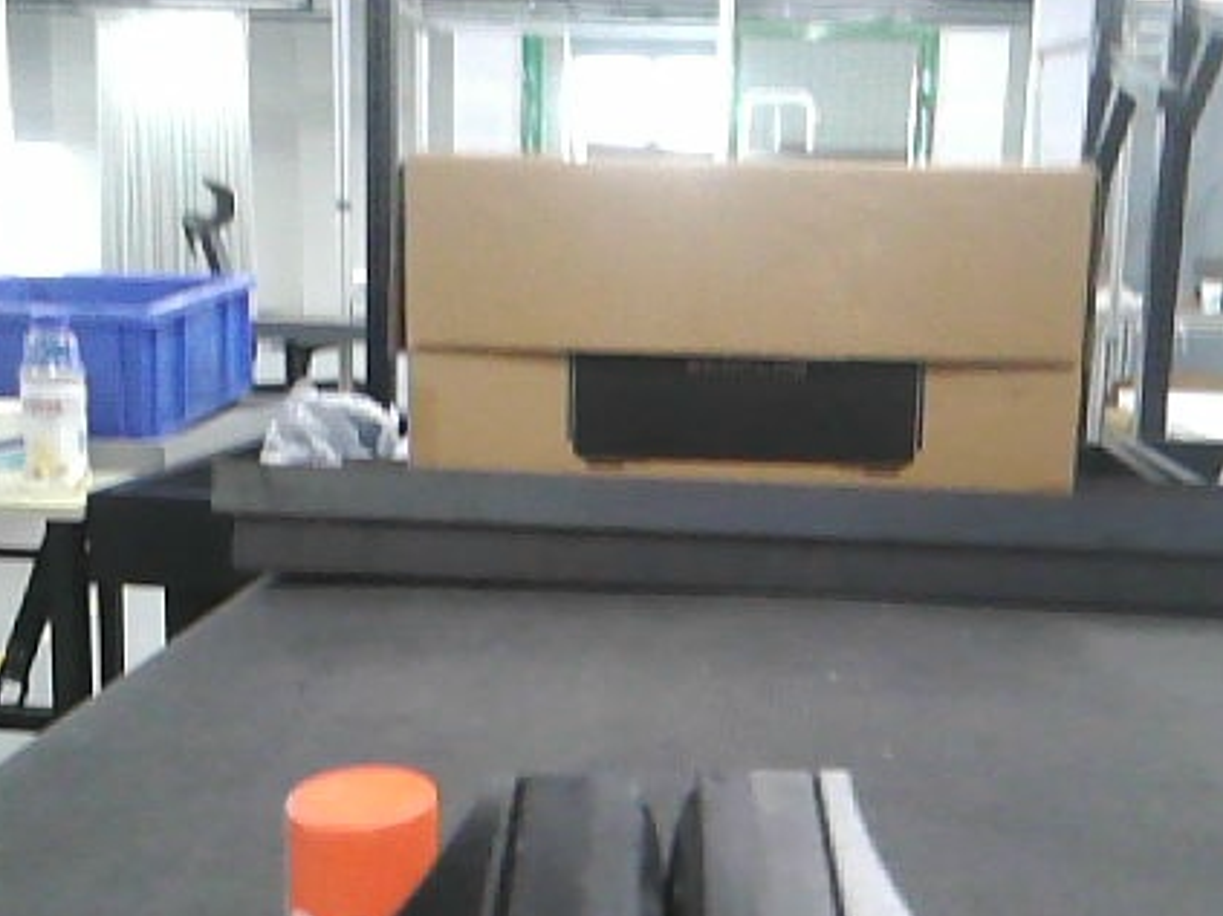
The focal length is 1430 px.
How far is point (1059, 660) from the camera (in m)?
0.849
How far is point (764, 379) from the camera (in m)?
0.980
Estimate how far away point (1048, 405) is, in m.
0.982
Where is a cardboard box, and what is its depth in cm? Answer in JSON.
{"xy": [709, 322], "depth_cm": 96.7}
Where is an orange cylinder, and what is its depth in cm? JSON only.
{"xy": [362, 824], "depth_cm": 41.9}
